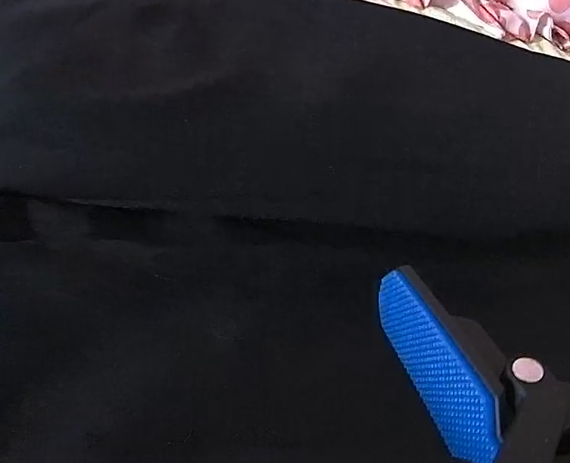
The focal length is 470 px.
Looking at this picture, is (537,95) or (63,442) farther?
(537,95)

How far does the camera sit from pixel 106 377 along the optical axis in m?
0.125

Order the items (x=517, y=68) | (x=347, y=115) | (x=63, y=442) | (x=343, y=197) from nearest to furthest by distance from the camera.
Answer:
1. (x=63, y=442)
2. (x=343, y=197)
3. (x=347, y=115)
4. (x=517, y=68)

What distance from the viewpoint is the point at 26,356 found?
120mm

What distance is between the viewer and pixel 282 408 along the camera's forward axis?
0.133 meters

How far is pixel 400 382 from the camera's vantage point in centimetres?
14.5

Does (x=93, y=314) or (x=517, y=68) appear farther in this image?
(x=517, y=68)

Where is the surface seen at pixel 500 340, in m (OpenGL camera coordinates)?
(0.083, -0.044, -0.161)

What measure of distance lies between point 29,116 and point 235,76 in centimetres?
10.4

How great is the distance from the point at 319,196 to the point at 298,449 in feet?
0.307

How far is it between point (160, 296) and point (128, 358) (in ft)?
0.076

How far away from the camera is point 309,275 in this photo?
16.2 cm

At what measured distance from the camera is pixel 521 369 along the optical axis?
77 mm

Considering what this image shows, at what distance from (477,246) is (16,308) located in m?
0.174

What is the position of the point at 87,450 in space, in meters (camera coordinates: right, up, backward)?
(-0.050, -0.063, -0.110)

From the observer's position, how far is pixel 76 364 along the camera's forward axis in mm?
124

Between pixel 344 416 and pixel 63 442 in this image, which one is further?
pixel 344 416

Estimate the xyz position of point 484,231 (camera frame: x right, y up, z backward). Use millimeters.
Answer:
(85, -3, -186)

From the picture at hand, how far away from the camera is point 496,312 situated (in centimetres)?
16.9

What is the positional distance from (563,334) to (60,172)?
0.210m

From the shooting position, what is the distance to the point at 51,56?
0.669ft

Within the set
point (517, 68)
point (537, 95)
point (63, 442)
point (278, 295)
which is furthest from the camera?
point (517, 68)

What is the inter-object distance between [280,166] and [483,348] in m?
0.117
